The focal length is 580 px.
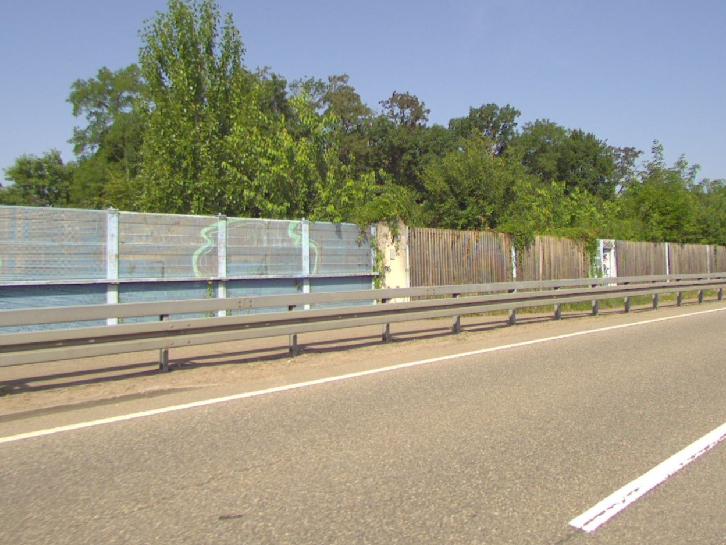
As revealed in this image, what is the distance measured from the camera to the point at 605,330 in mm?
11508

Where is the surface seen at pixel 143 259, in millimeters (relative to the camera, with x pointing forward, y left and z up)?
(9336, 3641, 197)

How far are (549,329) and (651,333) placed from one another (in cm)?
176

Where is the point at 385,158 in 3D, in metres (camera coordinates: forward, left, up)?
(45.46, -1.78, 8.65)

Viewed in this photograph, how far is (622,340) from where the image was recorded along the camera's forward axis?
10.2 meters

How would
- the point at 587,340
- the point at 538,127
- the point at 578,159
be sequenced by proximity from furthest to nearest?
the point at 578,159 → the point at 538,127 → the point at 587,340

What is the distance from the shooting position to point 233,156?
13.3m

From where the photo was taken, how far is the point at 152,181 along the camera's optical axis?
12812 millimetres

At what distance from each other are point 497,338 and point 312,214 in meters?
4.93

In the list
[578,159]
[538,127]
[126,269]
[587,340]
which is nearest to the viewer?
[126,269]

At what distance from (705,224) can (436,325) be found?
82.7ft

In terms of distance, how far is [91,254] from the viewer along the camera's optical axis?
28.7 feet

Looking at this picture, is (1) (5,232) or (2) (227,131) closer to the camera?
(1) (5,232)

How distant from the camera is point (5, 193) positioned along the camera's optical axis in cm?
3637

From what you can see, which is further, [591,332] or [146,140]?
[146,140]

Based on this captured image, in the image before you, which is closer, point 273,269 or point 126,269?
point 126,269

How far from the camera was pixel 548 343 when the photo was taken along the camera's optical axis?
31.9 feet

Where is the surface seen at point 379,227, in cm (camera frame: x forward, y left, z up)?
(1329, -36, 99)

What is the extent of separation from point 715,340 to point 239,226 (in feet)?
27.8

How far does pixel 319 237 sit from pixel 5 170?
1345 inches

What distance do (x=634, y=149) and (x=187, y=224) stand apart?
7239 centimetres

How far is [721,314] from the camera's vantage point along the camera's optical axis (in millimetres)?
14873

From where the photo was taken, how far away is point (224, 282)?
410 inches
